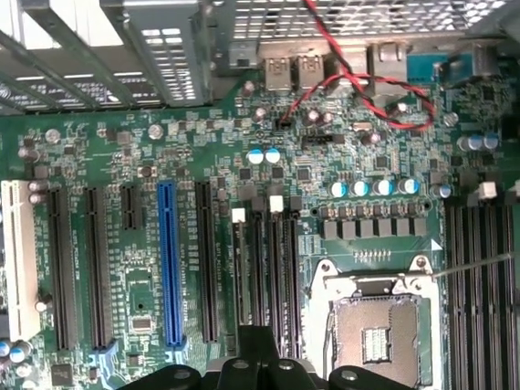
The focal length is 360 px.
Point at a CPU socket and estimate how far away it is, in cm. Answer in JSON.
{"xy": [379, 330], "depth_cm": 20.8}
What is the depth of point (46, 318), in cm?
20.5
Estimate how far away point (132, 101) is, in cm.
19.3
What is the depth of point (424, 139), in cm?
20.8
